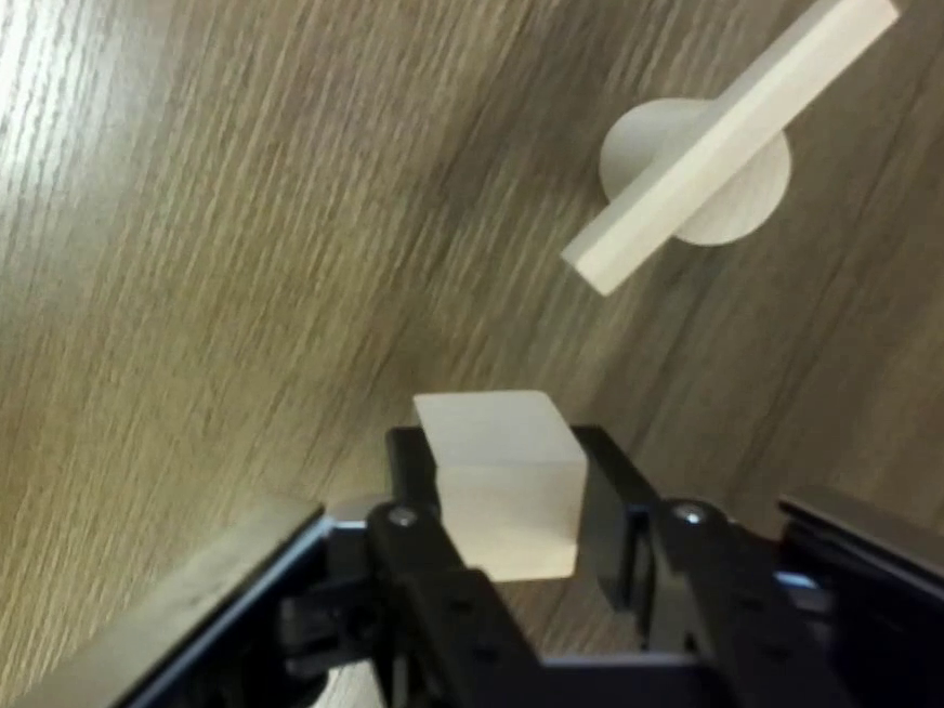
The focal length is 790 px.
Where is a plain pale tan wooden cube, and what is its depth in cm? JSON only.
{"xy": [506, 486], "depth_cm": 15.3}
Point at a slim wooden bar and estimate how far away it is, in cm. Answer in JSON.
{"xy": [726, 136], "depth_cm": 14.4}
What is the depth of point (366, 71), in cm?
18.0
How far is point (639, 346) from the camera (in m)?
0.207
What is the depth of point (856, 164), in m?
0.193
